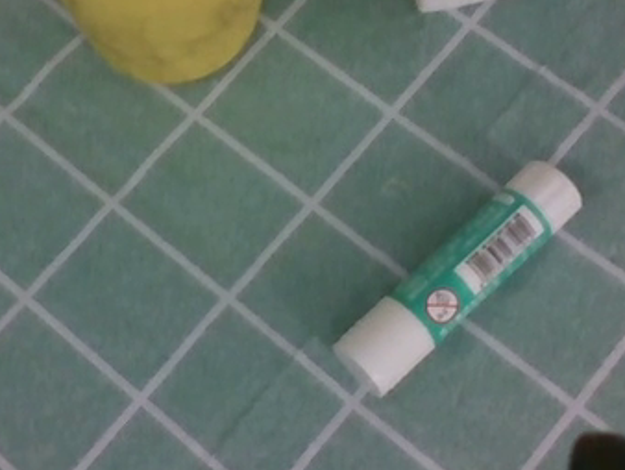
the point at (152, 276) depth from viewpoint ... 34.2 centimetres
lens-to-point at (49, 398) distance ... 32.9 centimetres
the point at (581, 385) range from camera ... 33.6 centimetres
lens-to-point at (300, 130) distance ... 35.9 centimetres
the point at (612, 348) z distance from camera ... 34.0 centimetres
